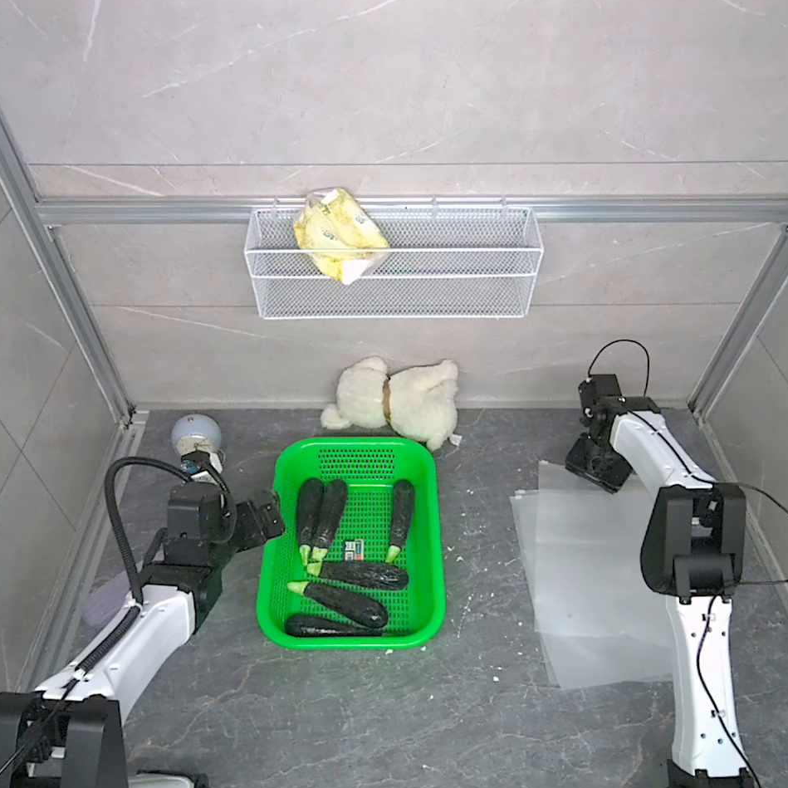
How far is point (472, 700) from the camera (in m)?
0.863
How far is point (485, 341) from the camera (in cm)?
116.3
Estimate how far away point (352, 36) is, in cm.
76.6
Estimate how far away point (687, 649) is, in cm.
67.9
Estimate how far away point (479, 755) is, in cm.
81.9
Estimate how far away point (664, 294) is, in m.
1.066
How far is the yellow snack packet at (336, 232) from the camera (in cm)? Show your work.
Physical size ≈ 12.8 cm
Opposite edges: (305, 201), (368, 264)
Size in the image = √((368 - 305)² + (264 - 201)²) = 89 px
Focal length ≈ 600 px
Depth = focal length × physical size / size in the image = 600 × 12.8 / 89 = 86.3 cm
